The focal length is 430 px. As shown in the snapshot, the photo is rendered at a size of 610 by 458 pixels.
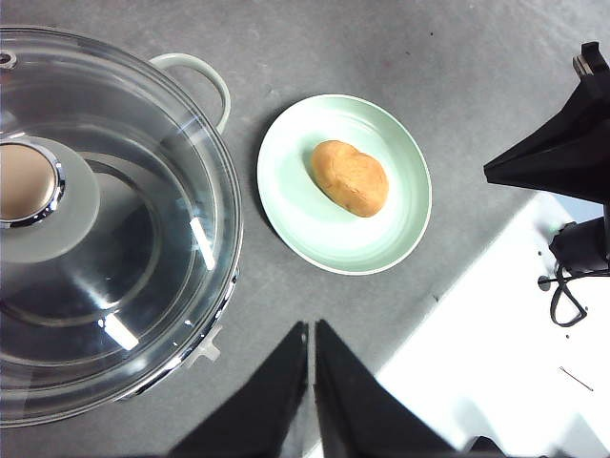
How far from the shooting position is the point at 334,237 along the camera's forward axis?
0.471m

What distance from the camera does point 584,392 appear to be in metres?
0.529

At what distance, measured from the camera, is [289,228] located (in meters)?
0.454

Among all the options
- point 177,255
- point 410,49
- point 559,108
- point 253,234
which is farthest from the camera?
point 559,108

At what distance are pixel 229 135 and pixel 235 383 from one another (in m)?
0.250

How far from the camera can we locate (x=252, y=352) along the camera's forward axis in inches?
16.49

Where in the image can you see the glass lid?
[143, 239]

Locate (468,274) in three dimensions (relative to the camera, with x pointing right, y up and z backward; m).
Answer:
(0.180, -0.055, -0.518)

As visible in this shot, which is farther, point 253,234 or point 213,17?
point 213,17

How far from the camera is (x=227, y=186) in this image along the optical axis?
305mm

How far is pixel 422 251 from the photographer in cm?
50.7

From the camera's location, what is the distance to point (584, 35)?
27.34 inches

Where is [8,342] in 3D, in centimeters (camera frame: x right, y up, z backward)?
(-22.4, -8.2, -31.3)

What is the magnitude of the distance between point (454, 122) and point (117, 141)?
40.6 centimetres

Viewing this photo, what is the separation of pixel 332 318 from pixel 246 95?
0.852 ft

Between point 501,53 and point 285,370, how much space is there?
657mm

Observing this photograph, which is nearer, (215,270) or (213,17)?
(215,270)

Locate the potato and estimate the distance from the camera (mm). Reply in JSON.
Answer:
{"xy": [349, 176], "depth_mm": 442}

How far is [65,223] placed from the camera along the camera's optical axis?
232mm
